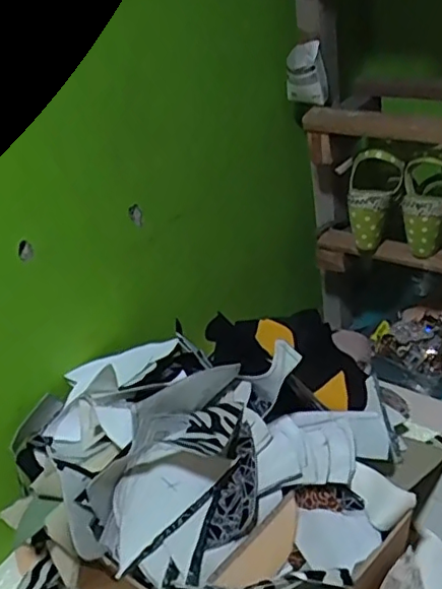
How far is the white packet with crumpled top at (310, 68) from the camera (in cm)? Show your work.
Endpoints: (313, 39), (314, 105)
Physical span ≈ 9.4 cm
Span in the image = √((314 - 313)² + (105 - 39)²) = 66 px
Focal length ≈ 610 px
Depth = focal length × physical span / span in the image = 610 × 9.4 / 66 = 86.9 cm
